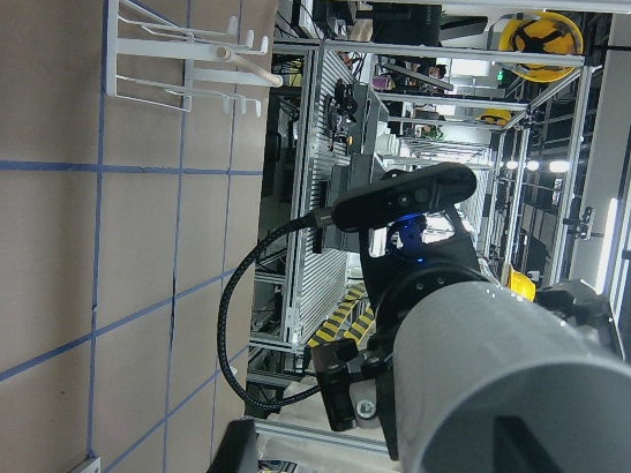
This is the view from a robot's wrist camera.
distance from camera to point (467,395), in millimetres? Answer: 128 mm
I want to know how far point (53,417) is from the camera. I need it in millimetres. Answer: 721 mm
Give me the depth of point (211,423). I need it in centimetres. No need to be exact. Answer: 129 cm
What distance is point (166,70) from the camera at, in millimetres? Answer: 895 mm
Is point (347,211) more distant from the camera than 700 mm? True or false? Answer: False
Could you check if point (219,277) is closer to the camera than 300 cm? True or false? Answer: True
